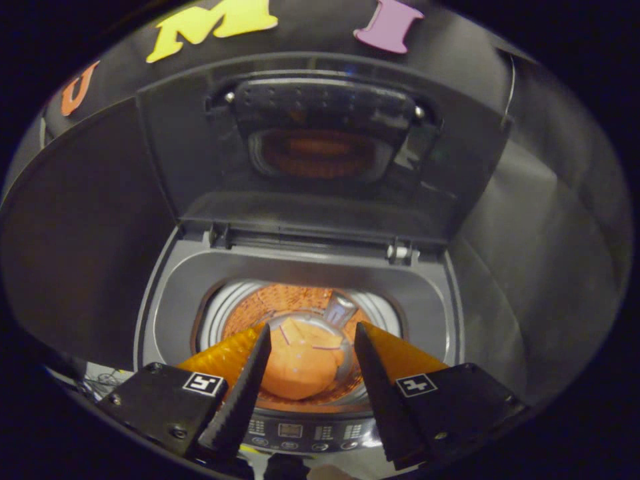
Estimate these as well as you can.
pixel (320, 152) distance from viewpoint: 7.1 in
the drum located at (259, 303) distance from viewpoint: 9.8 in
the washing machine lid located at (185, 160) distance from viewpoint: 7.1 in
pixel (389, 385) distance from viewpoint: 2.7 in
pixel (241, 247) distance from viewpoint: 9.3 in
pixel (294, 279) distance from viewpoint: 10.1 in
